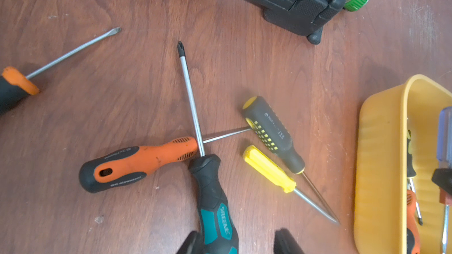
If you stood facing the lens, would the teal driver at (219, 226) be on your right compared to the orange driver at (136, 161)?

No.

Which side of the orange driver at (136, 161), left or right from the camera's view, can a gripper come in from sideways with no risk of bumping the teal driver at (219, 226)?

Left.

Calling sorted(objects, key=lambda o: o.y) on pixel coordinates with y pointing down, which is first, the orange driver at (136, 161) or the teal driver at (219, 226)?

The orange driver.

